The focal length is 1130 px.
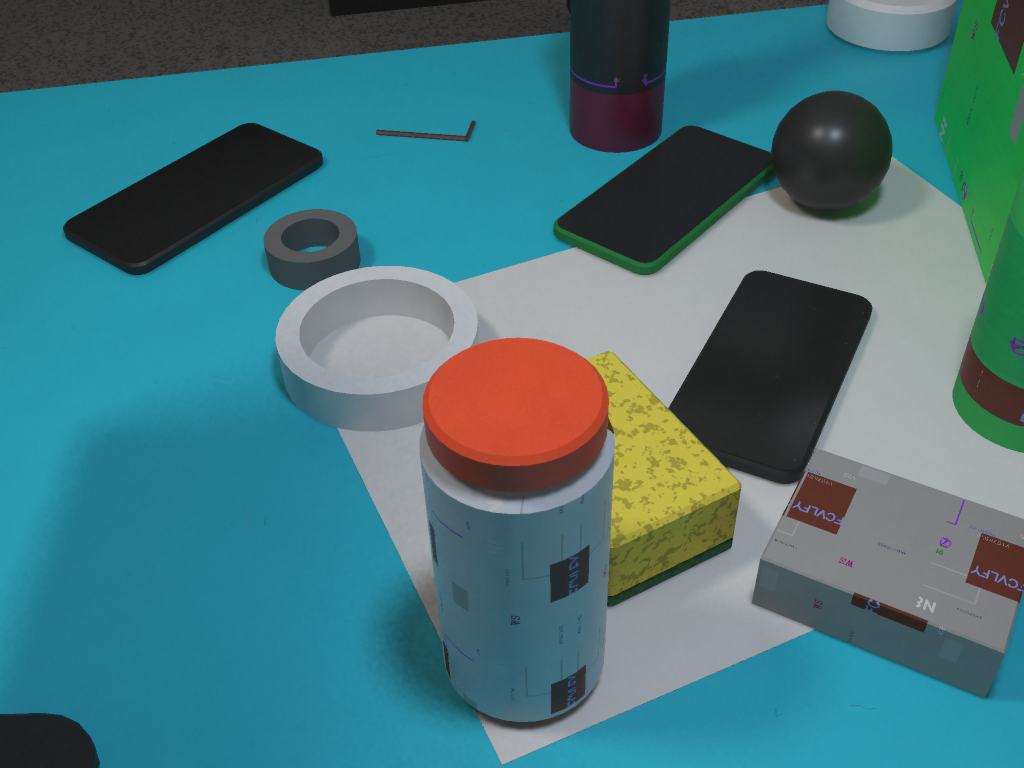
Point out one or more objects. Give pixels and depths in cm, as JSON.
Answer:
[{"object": "box", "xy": [896, 570], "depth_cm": 42.9}]

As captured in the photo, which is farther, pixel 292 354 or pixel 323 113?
pixel 323 113

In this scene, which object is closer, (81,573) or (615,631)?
(615,631)

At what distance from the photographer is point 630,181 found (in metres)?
0.674

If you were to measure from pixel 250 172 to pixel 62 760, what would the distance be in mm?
393

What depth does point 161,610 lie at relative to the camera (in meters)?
0.462

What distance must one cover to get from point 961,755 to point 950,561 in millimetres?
71

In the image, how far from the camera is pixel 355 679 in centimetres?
43.6

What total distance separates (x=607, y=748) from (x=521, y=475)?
5.45 inches

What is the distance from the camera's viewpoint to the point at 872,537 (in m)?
0.442

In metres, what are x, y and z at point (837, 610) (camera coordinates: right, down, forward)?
(0.124, 0.086, 0.432)

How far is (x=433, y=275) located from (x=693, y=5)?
7.320 feet

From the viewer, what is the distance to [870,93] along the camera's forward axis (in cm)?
76.3

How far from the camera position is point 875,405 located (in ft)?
1.768

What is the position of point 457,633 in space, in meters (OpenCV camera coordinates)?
(-0.019, 0.086, 0.392)

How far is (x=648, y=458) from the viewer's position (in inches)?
18.20

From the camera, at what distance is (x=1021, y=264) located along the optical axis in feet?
1.528

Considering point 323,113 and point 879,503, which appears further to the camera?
point 323,113
